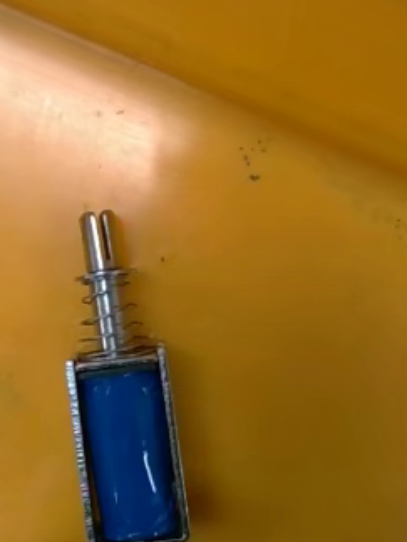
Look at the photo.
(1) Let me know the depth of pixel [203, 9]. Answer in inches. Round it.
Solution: Estimated at 3 in.
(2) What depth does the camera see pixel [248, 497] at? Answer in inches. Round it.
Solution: Roughly 4 in.
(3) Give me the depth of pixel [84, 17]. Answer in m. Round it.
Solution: Looks like 0.10 m.
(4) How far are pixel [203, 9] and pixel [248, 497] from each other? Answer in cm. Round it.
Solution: ~8 cm
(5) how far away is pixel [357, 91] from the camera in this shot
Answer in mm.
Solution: Somewhere near 82 mm.
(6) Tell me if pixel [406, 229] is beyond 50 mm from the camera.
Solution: yes
